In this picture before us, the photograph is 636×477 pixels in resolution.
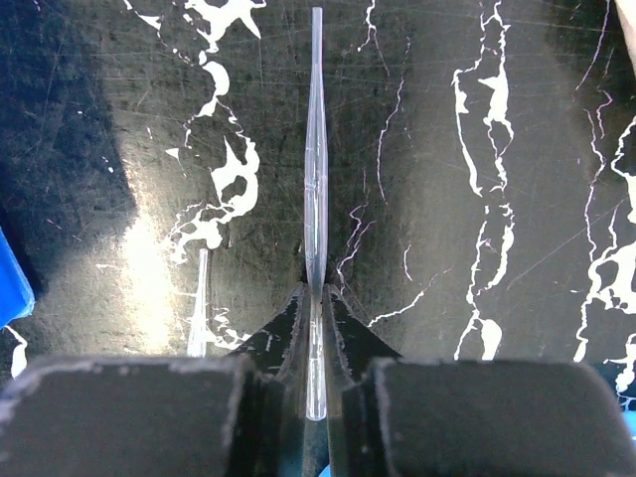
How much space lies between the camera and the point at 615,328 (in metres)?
0.17

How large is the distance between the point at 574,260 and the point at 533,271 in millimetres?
17

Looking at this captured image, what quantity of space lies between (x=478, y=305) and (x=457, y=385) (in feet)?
0.46

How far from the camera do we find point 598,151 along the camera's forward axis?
13.8 centimetres

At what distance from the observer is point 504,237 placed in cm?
15.0

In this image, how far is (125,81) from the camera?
0.12 metres

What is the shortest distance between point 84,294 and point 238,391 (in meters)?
0.13

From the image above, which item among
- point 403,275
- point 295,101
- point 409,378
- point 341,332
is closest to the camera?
point 409,378

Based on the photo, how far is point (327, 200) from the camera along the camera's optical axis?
139 millimetres

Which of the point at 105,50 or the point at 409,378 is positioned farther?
the point at 105,50

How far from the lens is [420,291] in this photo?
0.516ft

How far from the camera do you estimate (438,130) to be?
0.432ft

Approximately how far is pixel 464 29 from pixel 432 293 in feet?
0.31

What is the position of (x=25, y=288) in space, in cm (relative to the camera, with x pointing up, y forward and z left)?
(-1.6, 13.8, 10.6)

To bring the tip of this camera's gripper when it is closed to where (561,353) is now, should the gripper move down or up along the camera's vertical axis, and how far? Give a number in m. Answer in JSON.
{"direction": "down", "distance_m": 0.031}

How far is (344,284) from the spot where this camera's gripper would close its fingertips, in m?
0.01

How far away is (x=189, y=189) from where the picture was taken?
5.27 inches

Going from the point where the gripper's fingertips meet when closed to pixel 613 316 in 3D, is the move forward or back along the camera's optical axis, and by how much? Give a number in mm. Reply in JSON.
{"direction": "forward", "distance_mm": 20}

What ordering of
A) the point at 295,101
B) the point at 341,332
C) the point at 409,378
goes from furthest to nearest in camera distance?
the point at 295,101
the point at 341,332
the point at 409,378

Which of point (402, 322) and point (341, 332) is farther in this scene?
point (402, 322)

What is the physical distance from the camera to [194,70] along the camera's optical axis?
0.391ft

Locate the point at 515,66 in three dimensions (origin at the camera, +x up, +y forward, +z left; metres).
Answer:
(0.057, 0.125, -0.063)

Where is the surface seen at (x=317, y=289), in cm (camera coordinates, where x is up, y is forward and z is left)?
(-1.8, 15.1, 0.2)

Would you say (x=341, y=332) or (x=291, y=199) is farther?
(x=291, y=199)

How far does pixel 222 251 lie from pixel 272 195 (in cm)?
2.9

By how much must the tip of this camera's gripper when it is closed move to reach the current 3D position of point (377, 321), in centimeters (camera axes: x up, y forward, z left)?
(-1.3, 1.2, -2.5)
